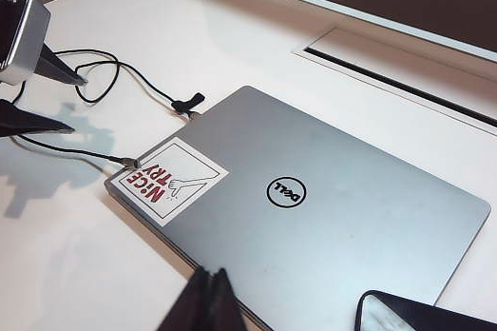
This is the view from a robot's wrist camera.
(1) Along the direction of approach, how far does the laptop at column 315, row 219 lie ahead of the tips, in cm? Answer in JSON.
Solution: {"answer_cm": 24.0}
(2) Would a move to the left bring the gripper in line with the phone at column 391, row 321? Answer in JSON.
Solution: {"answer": false}
(3) Vertically, in the gripper's view, how far is the phone at column 391, row 321 from the jaws' center line, in cm? Answer in JSON. Use signs: + is down.
Solution: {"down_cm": 22.3}
(4) what's the forward distance to the phone at column 391, row 321 from the fingertips along the approach axis
I need it in cm. Answer in JSON.
Solution: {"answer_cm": 14.1}
(5) The laptop at column 315, row 219 left of the gripper? Answer in JSON.
Solution: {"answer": false}
